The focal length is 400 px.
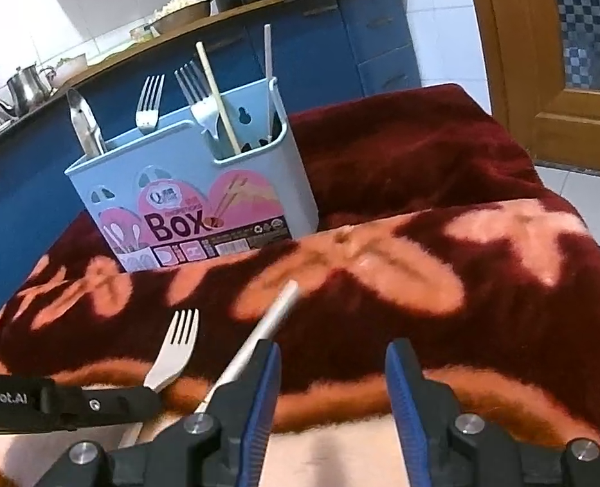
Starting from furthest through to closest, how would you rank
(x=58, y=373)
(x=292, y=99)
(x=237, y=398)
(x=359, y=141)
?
(x=292, y=99) > (x=359, y=141) > (x=58, y=373) > (x=237, y=398)

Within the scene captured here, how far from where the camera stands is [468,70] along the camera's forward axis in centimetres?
130.8

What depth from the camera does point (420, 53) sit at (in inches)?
55.06

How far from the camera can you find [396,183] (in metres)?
0.32

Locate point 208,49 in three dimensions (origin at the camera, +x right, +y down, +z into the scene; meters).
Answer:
(-0.223, -0.455, 0.833)

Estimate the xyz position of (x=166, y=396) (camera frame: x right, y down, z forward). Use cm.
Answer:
(-7.5, 8.4, 19.8)

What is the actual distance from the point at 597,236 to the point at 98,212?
1231mm

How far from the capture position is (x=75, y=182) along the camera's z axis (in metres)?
0.29

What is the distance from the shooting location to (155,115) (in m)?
0.31

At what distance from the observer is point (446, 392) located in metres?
0.09

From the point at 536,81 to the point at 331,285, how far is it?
1.36 metres

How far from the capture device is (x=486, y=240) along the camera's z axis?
21.4cm

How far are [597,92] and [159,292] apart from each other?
1.43 meters

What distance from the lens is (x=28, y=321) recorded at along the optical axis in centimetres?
32.5

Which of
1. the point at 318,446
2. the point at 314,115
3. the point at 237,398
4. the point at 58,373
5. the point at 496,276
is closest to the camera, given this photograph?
the point at 237,398

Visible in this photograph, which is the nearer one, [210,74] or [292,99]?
[210,74]

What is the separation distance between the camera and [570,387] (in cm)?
12.6

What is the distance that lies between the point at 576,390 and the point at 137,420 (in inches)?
8.04

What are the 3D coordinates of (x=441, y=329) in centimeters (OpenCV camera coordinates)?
(6.7, 4.2, 17.7)

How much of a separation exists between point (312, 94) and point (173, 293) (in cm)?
95.3

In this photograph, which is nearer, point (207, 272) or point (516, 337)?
point (516, 337)

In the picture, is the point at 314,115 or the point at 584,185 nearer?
the point at 314,115

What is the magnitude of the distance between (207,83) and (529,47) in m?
1.29
